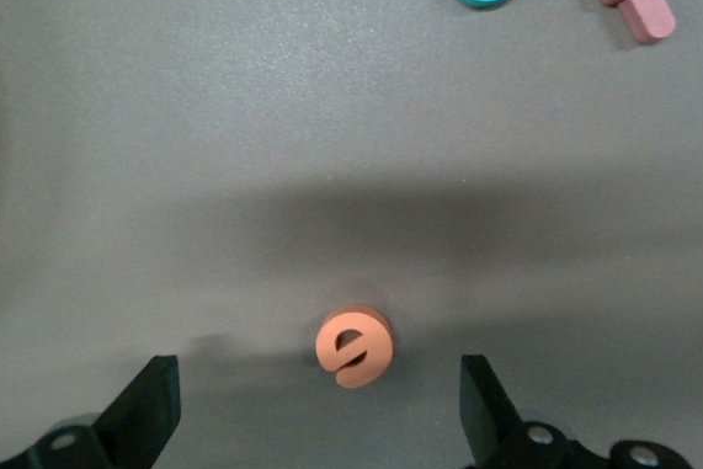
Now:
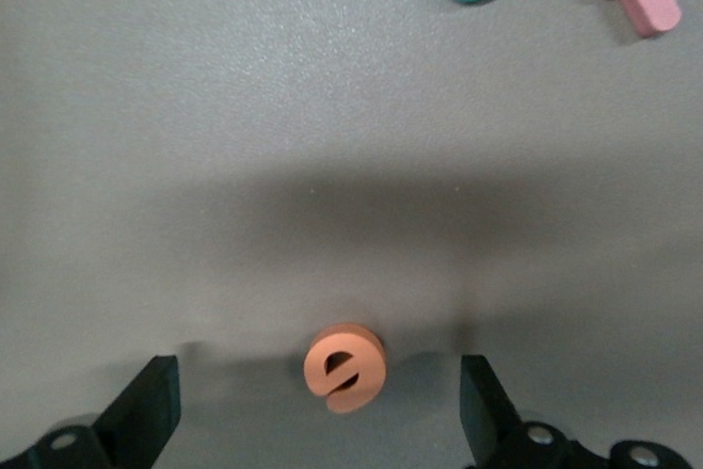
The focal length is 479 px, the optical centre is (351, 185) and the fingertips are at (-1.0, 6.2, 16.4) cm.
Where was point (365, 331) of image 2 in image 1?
[374, 312]
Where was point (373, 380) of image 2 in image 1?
[380, 358]
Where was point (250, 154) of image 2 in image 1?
[272, 143]
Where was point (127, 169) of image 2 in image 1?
[157, 154]
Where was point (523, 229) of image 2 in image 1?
[526, 226]
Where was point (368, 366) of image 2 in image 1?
[376, 344]
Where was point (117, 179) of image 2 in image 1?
[147, 163]
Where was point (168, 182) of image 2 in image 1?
[194, 168]
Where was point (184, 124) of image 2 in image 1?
[211, 113]
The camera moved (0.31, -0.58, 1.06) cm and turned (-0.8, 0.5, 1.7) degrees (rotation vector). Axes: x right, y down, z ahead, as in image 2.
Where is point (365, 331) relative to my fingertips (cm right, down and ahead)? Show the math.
In image 1: (374, 312)
Lens distortion: small
Corrected for the turn = (374, 312) rotated by (0.8, -0.5, -1.7) degrees = (373, 304)
Parallax in y = 304 - 331 = -27 px
Pixels from centre = 304 - 185 = 119 px
Depth = (focal length * move down - pixels from centre * move ahead) / parallax = (479 * (-0.58) - 119 * 1.06) / (-27) = (-277.82 - 126.14) / (-27) = -403.96 / (-27) = 15.0 cm
Right of the camera = (x - centre x) * depth / focal length = (365 - 351) * 15.0 / 479 = 0.4 cm
Down from the camera = (y - centre y) * depth / focal length = (331 - 185) * 15.0 / 479 = 4.6 cm
From the fingertips = (right, down, depth) - fingertips = (0.4, 4.6, 15.0) - (-1.0, 6.2, 16.4) = (1.4, -1.6, -1.4) cm
Between the fingers? maybe
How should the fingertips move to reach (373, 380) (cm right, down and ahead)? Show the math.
In image 1: (380, 358)
Lens distortion: small
Corrected for the turn = (380, 358) rotated by (0.8, -0.5, -1.7) degrees = (381, 350)
Parallax in y = 350 - 380 = -30 px
Pixels from centre = 350 - 185 = 165 px
Depth = (focal length * move down - pixels from centre * move ahead) / parallax = (479 * (-0.58) - 165 * 1.06) / (-30) = (-277.82 - 174.9) / (-30) = -452.72 / (-30) = 15.1 cm
Right of the camera = (x - centre x) * depth / focal length = (373 - 351) * 15.1 / 479 = 0.7 cm
Down from the camera = (y - centre y) * depth / focal length = (380 - 185) * 15.1 / 479 = 6.1 cm
From the fingertips = (right, down, depth) - fingertips = (0.7, 6.1, 15.1) - (-1.0, 6.2, 16.4) = (1.7, -0.1, -1.3) cm
Between the fingers? yes
